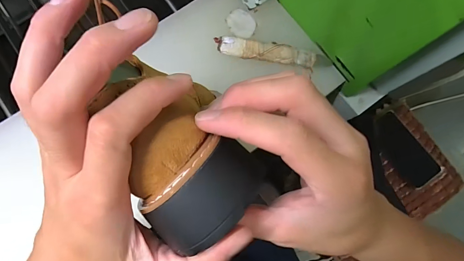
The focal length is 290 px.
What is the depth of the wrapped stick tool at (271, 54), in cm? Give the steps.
Opposite edges: (215, 42), (316, 58)
Physical span across the view ≈ 14.9 cm
Apparent span = √((316 - 215)² + (58 - 42)²) = 102 px
Distance from the camera = focal length · physical span / apparent span = 290 · 14.9 / 102 = 42.4 cm
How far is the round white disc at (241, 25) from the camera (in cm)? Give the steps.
Opposite edges: (226, 23), (256, 23)
Physical span across the view ≈ 4.5 cm
Apparent span = 256 - 226 = 30 px
Distance from the camera = focal length · physical span / apparent span = 290 · 4.5 / 30 = 43.5 cm
